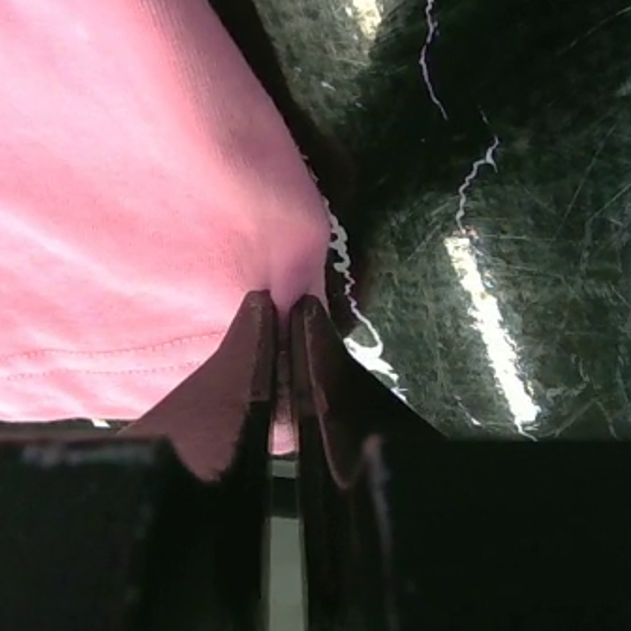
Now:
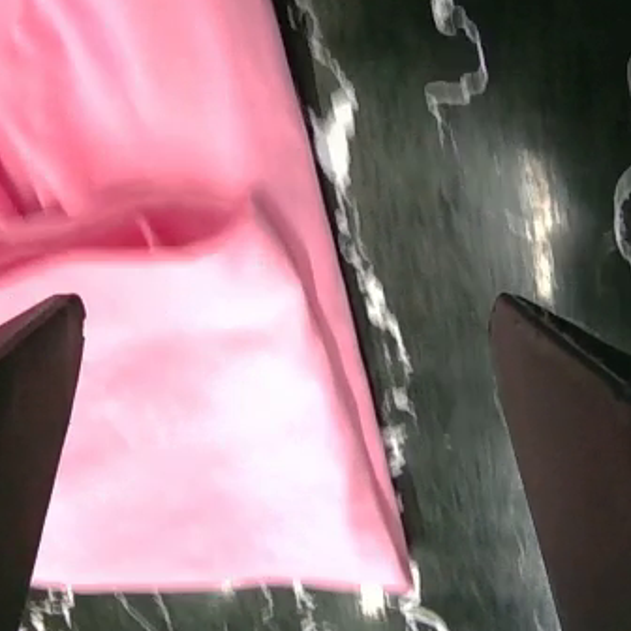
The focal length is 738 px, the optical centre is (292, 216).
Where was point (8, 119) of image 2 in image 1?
out of view
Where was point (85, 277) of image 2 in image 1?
out of view
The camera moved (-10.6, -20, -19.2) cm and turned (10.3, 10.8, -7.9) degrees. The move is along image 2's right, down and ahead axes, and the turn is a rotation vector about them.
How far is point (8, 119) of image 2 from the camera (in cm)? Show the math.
Same point in image 1: out of view, so can't triangulate
Depth ≈ 23.4 cm
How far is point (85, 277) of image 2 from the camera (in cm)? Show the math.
Same point in image 1: out of view, so can't triangulate
Depth ≈ 23.0 cm
